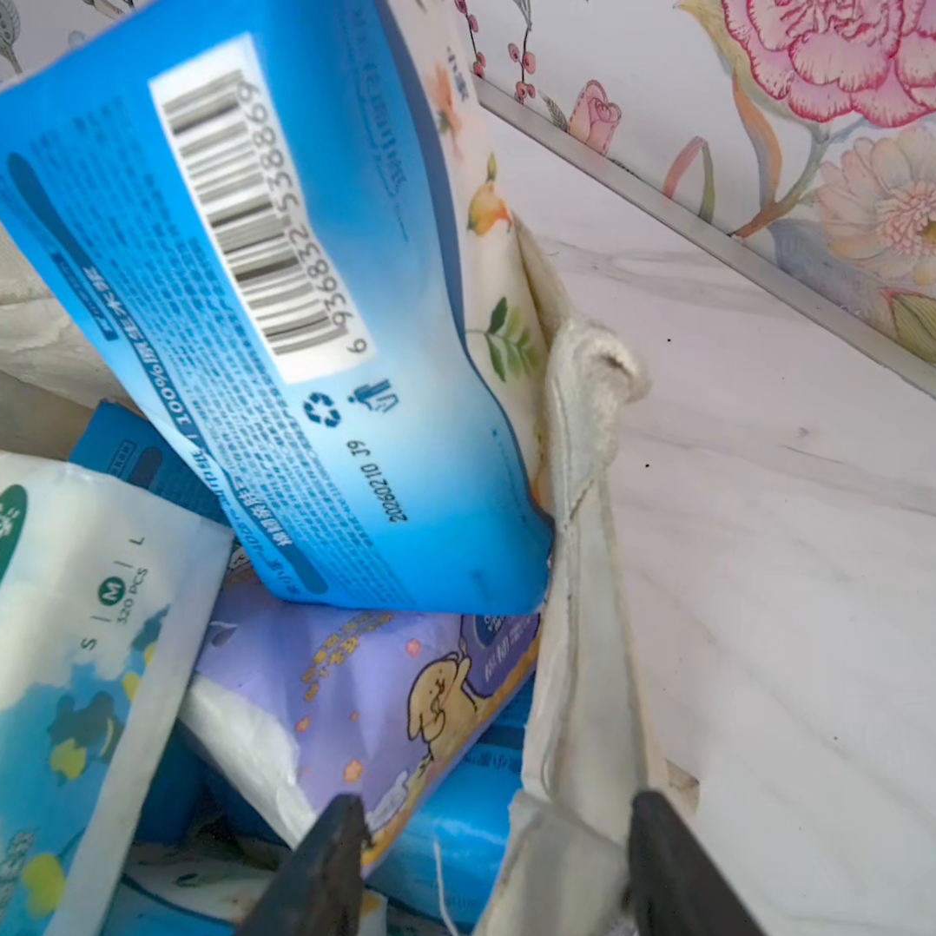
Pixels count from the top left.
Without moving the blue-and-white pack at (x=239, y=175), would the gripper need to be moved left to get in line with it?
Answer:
yep
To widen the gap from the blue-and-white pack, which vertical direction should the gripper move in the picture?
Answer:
down
